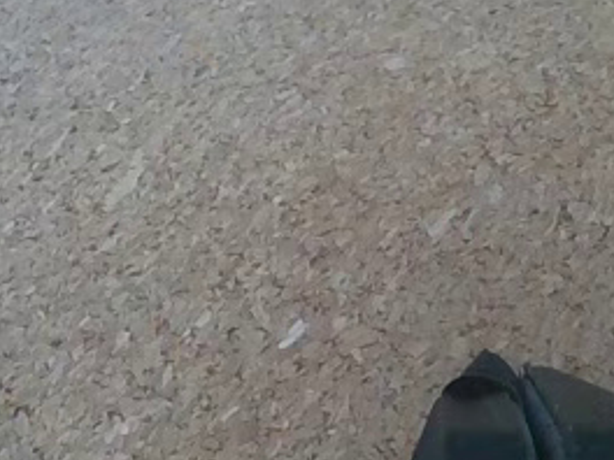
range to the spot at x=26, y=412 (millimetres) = 119
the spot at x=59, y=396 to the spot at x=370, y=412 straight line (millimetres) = 40
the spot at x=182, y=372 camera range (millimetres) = 118
